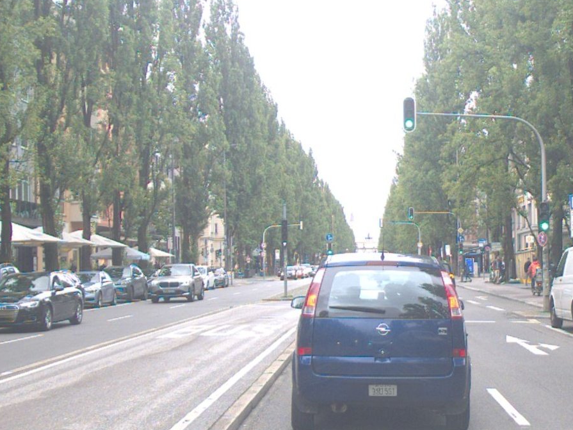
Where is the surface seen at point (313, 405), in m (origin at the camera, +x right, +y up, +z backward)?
(0.23, -1.59, -9.03)

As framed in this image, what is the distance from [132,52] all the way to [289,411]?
54170 mm

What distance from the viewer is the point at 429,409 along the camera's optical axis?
959 centimetres

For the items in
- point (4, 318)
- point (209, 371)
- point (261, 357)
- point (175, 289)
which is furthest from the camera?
point (175, 289)

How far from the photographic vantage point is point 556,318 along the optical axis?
2514cm

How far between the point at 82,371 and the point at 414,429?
6.41 meters

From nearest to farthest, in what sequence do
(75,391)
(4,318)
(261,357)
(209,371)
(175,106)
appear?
(75,391)
(209,371)
(261,357)
(4,318)
(175,106)

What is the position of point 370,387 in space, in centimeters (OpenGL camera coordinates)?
(72, -142, -885)

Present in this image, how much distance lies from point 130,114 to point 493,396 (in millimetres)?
52806

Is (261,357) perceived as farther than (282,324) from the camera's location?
No

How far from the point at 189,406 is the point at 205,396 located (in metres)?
0.66

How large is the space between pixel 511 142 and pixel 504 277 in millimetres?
13623

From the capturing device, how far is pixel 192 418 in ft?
31.7

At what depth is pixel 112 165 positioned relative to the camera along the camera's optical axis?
68359 millimetres

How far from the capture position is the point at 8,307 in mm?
26429

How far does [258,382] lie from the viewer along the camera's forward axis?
1246cm

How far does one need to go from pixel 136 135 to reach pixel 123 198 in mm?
3983

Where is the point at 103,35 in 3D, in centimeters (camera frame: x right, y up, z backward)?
(-961, 904, -5647)

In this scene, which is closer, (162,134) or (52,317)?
(52,317)

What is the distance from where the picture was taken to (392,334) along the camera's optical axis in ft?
29.0

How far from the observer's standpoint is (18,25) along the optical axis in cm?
4858

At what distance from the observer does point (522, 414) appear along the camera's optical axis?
10.4 m

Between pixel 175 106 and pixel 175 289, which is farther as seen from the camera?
pixel 175 106
